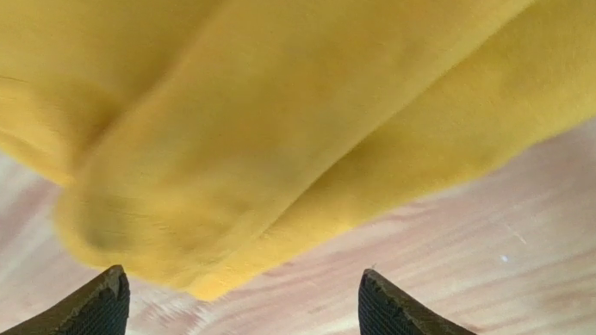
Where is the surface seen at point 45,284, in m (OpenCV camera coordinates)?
(-0.113, 0.052, 0.237)

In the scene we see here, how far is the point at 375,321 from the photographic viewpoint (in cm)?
12.8

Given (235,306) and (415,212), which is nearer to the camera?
(415,212)

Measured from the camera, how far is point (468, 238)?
187 millimetres

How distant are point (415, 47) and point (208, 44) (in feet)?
0.16

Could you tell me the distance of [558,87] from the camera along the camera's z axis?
13.8cm

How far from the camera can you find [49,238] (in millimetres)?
212

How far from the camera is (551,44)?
0.13 metres

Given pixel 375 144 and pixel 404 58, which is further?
pixel 375 144

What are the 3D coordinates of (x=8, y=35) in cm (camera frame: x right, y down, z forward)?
(-7.6, -3.4, 14.2)

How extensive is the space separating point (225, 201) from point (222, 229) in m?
0.01

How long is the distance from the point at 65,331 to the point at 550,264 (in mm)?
159

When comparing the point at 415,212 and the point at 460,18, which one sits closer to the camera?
the point at 460,18

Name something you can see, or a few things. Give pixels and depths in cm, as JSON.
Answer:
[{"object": "mustard shirt", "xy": [306, 64], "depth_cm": 14.0}]

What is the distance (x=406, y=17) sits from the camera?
12.9cm

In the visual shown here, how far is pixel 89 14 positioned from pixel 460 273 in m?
0.15

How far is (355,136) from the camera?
14.9 cm

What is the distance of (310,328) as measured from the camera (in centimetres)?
23.7
